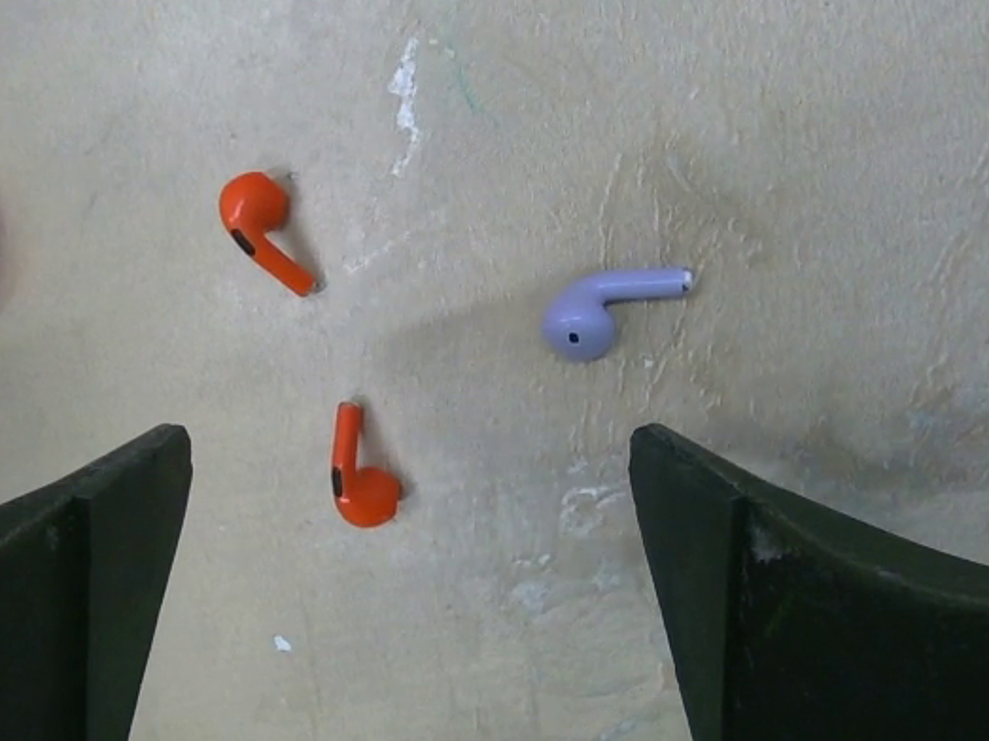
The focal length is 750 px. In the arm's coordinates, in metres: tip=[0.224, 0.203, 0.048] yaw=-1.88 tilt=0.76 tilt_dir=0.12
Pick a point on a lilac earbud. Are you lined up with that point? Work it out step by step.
Lilac earbud: pixel (579, 316)
Where the gripper would land if lowered vertically: (469, 394)
Offset right in the picture ≈ 0.028 m
Offset up in the picture ≈ 0.023 m
Picture right, in the arm's axes = (cos(yaw), sin(yaw)) = (cos(-1.88), sin(-1.88)) = (-0.304, -0.953)
Picture up, in the arm's axes = (-sin(yaw), cos(yaw)) = (0.953, -0.304)
Move = offset right × picture right + offset up × picture up = 0.028 × (-0.304, -0.953) + 0.023 × (0.953, -0.304) = (0.013, -0.034) m
Goal = tip + move = (0.224, 0.203) + (0.013, -0.034) = (0.237, 0.169) m
Length of the move = √(0.013² + (-0.034)²) = 0.036 m
Lined up (within 0.02 m)? 0.036 ≥ 0.02, so no
